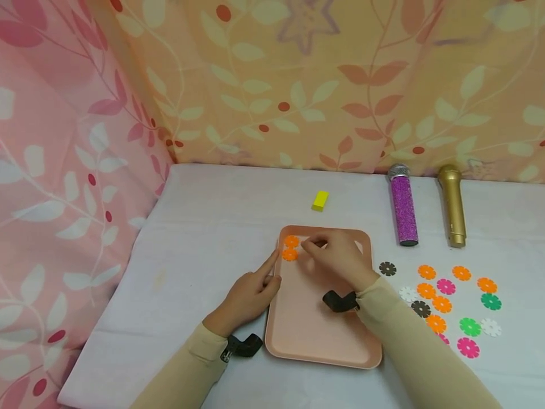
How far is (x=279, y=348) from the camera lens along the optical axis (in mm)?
457

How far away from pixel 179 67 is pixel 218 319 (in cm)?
50.1

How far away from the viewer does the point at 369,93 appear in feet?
1.644

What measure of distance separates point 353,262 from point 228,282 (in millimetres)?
261

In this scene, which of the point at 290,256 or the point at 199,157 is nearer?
the point at 290,256

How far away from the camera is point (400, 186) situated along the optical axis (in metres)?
0.622

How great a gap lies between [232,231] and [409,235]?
380mm

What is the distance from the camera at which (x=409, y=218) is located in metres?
0.574

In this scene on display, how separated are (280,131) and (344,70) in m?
0.192

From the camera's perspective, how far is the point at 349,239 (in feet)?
1.504

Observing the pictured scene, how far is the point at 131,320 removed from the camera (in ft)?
1.640

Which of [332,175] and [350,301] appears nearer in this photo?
[350,301]

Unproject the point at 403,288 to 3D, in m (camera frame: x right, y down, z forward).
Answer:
(0.252, 0.180, 0.514)

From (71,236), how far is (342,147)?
566mm

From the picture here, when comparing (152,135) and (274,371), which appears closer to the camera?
(274,371)

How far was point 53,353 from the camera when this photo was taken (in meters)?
0.431

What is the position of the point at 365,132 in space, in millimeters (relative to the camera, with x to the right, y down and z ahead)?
(202, -174, 576)

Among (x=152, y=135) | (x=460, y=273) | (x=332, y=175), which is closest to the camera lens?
(x=460, y=273)

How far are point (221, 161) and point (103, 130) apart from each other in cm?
31.5

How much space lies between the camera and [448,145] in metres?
0.605

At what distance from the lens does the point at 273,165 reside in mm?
721

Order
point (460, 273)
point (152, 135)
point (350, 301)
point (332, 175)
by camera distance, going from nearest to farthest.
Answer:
point (350, 301) → point (460, 273) → point (152, 135) → point (332, 175)

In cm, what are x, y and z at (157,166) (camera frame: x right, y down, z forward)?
(-27.6, -10.1, 64.1)
